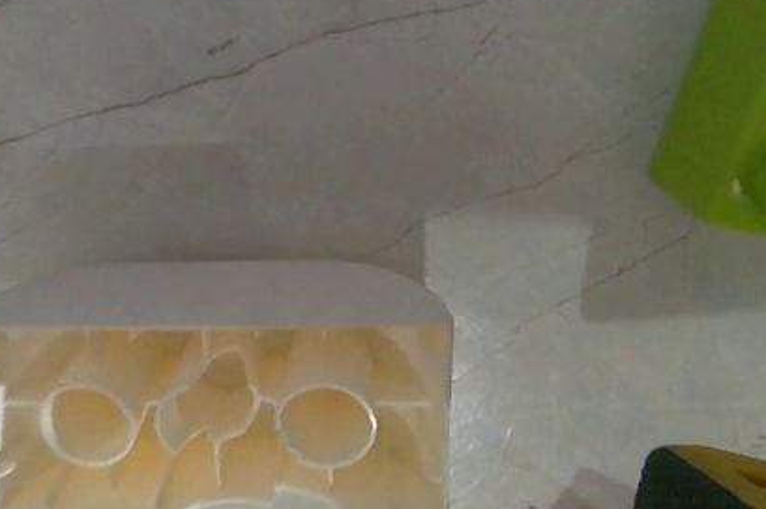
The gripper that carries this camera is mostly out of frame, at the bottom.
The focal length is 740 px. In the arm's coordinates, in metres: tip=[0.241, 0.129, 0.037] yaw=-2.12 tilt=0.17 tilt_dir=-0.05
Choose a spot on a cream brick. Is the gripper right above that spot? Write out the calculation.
Cream brick: at (208, 393)
Spot straight below the gripper: (311, 464)
Offset right in the image ~ -0.014 m
Offset up in the image ~ 0.008 m
Image right, in the arm's axes = (cos(yaw), sin(yaw)) = (cos(-2.12), sin(-2.12)) = (-0.522, -0.853)
Image up, in the arm's axes = (-sin(yaw), cos(yaw)) = (0.853, -0.522)
Move = offset right * image right + offset up * image up = -0.014 * (-0.522, -0.853) + 0.008 * (0.853, -0.522) = (0.014, 0.008) m
New position = tip + move = (0.241, 0.129) + (0.014, 0.008) = (0.255, 0.137) m
Distance to move = sqrt(0.014**2 + 0.008**2) = 0.016 m
Lined up (within 0.02 m)? 0.016 < 0.02, so yes
